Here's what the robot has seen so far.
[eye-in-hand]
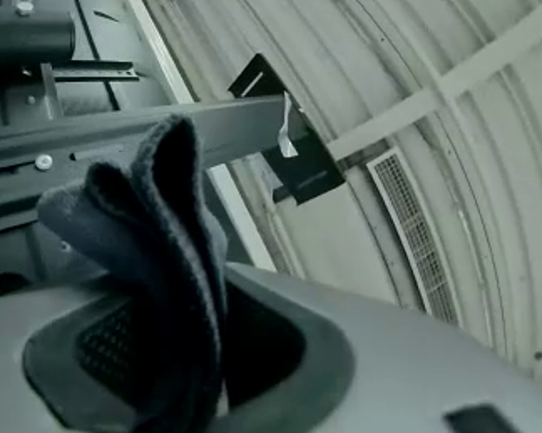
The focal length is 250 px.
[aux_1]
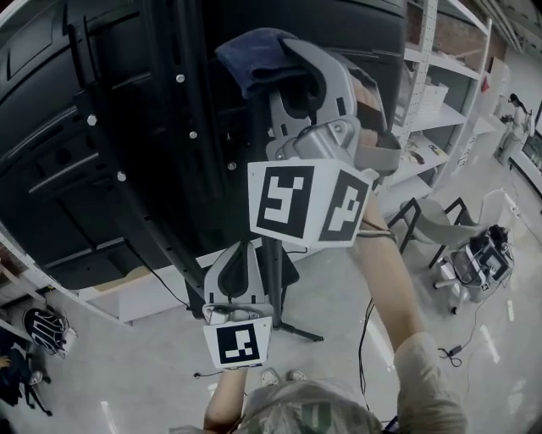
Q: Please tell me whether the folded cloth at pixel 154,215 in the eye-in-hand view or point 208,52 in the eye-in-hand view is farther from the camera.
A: Point 208,52 in the eye-in-hand view.
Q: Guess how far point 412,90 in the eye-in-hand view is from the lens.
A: 117.5 cm.
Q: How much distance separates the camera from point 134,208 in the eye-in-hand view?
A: 7.3 cm.
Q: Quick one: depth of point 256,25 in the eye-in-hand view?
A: 142.9 cm.
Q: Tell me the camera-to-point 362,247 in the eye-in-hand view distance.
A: 133.9 cm.
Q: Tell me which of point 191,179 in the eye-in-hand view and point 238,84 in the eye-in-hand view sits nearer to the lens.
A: Point 191,179 in the eye-in-hand view.
